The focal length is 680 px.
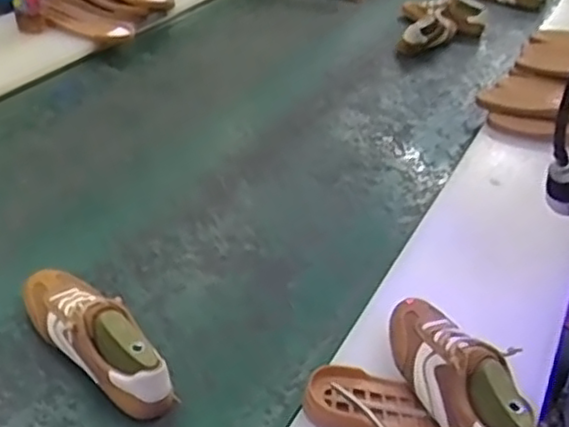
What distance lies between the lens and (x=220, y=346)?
0.903m

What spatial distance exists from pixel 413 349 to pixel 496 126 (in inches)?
31.20

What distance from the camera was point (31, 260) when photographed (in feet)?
3.317

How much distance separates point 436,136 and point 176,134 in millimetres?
583

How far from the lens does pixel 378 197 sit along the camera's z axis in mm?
1268

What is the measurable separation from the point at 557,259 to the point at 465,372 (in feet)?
1.471

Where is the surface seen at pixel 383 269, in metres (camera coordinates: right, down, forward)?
(0.156, 0.089, 1.074)

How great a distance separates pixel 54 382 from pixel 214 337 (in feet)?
0.705

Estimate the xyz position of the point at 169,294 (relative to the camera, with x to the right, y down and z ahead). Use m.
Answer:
(-0.168, 0.118, 0.980)

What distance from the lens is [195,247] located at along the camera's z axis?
3.554 feet

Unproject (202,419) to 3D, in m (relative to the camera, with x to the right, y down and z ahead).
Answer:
(-0.100, 0.251, 0.812)

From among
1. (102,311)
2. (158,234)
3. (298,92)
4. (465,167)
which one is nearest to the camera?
(102,311)

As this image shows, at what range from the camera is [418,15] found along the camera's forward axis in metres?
2.174

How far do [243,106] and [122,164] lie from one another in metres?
0.403

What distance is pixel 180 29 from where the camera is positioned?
1805mm

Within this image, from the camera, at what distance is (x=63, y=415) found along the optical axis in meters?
0.790

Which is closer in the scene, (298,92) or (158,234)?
(158,234)

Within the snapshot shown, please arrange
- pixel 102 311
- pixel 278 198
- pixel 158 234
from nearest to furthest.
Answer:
pixel 102 311 < pixel 158 234 < pixel 278 198

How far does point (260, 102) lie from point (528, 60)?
0.765 m

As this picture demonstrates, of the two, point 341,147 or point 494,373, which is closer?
point 494,373

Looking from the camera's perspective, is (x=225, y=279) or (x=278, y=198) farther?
(x=278, y=198)

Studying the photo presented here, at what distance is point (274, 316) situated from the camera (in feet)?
3.159

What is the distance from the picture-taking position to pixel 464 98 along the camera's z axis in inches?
68.30
